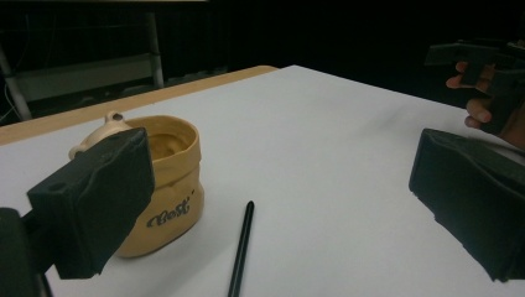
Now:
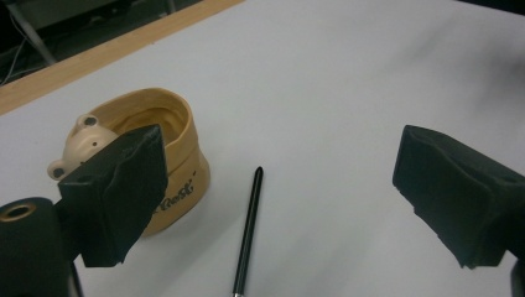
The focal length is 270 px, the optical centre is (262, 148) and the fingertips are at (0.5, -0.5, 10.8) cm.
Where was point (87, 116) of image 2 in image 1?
[115, 112]
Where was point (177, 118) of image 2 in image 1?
[181, 143]
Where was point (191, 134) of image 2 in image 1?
[195, 152]
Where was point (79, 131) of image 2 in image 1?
[107, 123]
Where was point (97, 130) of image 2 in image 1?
[122, 125]
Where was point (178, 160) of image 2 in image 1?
[182, 171]
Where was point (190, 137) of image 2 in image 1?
[194, 155]
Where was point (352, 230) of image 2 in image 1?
[342, 258]
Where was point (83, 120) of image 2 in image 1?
[112, 115]
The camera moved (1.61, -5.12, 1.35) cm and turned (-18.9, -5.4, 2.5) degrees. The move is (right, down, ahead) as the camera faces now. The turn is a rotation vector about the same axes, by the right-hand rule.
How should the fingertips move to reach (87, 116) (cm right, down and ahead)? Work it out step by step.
Same point in image 1: (115, 112)
Lens distortion: small
Corrected for the turn = (115, 112) rotated by (18.9, 5.4, -2.5) degrees = (131, 24)
Shift in y = 24 - 116 = -92 px
Pixels from centre = 24 - 148 = -124 px
Depth = (focal length * move down - pixels from centre * move ahead) / shift = (270 * (-5.12) - (-124) * 1.35) / (-92) = (-1382.4 - (-167.4)) / (-92) = -1215 / (-92) = 13.2 cm
Right of the camera = (x - centre x) * depth / focal length = (87 - 262) * 13.2 / 270 = -8.6 cm
Down from the camera = (y - centre y) * depth / focal length = (116 - 148) * 13.2 / 270 = -1.6 cm
From the fingertips = (right, down, depth) - fingertips = (-8.6, -1.6, 13.2) - (0.5, -0.5, 10.8) = (-9.1, -1.1, 2.4) cm
Between the fingers? no
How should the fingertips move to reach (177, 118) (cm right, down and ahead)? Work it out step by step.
Same point in image 1: (181, 143)
Lens distortion: small
Corrected for the turn = (181, 143) rotated by (18.9, 5.4, -2.5) degrees = (202, 54)
Shift in y = 54 - 118 = -64 px
Pixels from centre = 54 - 148 = -94 px
Depth = (focal length * move down - pixels from centre * move ahead) / shift = (270 * (-5.12) - (-94) * 1.35) / (-64) = (-1382.4 - (-126.9)) / (-64) = -1255.5 / (-64) = 19.6 cm
Right of the camera = (x - centre x) * depth / focal length = (177 - 262) * 19.6 / 270 = -6.2 cm
Down from the camera = (y - centre y) * depth / focal length = (118 - 148) * 19.6 / 270 = -2.2 cm
From the fingertips = (right, down, depth) - fingertips = (-6.2, -2.2, 19.6) - (0.5, -0.5, 10.8) = (-6.7, -1.7, 8.8) cm
Between the fingers? no
